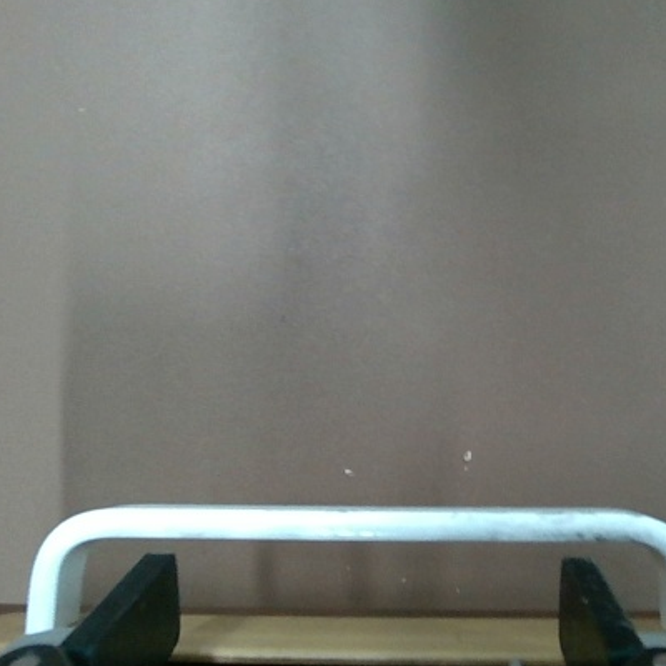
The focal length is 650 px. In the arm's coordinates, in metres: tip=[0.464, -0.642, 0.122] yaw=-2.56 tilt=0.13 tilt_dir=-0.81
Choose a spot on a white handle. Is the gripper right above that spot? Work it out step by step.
White handle: at (57, 578)
Going straight down, the gripper lands at: (397, 496)
Offset right in the picture ≈ -0.079 m
Offset up in the picture ≈ 0.006 m (as if seen from straight overhead; perspective puts the point's pixel below the landing spot)
Picture right, in the arm's axes = (cos(yaw), sin(yaw)) = (cos(-2.56), sin(-2.56)) = (-0.836, -0.549)
Picture up, in the arm's axes = (-sin(yaw), cos(yaw)) = (0.549, -0.836)
Move = offset right · picture right + offset up · picture up = -0.079 · (-0.836, -0.549) + 0.006 · (0.549, -0.836) = (0.069, 0.038) m
Target = tip + move = (0.464, -0.642) + (0.069, 0.038) = (0.533, -0.604) m
Distance to move = √(0.069² + 0.038²) = 0.079 m
Lined up (within 0.02 m)? 0.079 ≥ 0.02, so no
